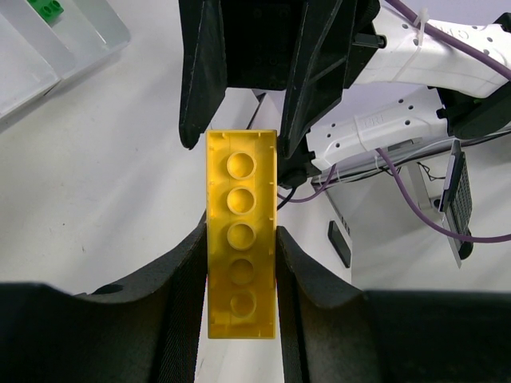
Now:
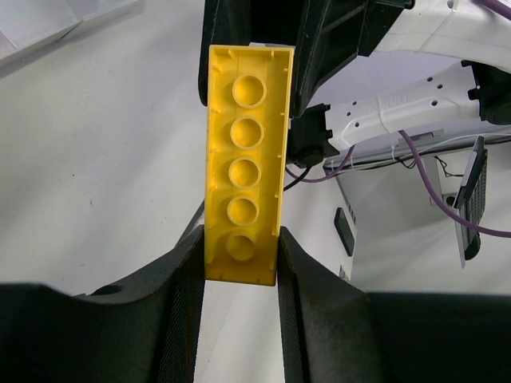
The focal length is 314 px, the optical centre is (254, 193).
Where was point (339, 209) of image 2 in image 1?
[332, 222]
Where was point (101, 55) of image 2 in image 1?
[82, 106]
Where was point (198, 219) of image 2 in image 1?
hidden
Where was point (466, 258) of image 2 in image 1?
[461, 257]
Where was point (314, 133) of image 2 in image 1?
[298, 155]
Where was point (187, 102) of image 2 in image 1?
[170, 139]
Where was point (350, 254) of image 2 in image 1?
[347, 266]
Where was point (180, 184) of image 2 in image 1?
[169, 219]
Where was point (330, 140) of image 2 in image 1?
[313, 161]
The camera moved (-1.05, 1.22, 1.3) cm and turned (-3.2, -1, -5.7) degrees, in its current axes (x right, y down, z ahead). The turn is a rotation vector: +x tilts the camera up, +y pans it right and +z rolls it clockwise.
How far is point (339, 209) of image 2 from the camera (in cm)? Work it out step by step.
In image 1: (332, 222)
Lens distortion: small
Without the rotation = (332, 222) rotated by (3.2, 1, 5.7) degrees = (335, 212)
Disparity in x = 335 − 339 = -4 px, too small to triangulate
Depth ≈ 94.2 cm
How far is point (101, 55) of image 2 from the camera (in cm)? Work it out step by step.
In image 1: (82, 106)
Lens distortion: small
Without the rotation = (82, 106) rotated by (3.2, 1, 5.7) degrees = (96, 71)
Disparity in y = 71 − 55 = 16 px
Pixels from centre = 71 − 193 = -122 px
Depth = (focal length × move down − pixels from centre × move ahead) / disparity = (314 × 1.22 − (-122) × 1.3) / 16 = (383.08 − (-158.6)) / 16 = 541.68 / 16 = 33.9 cm
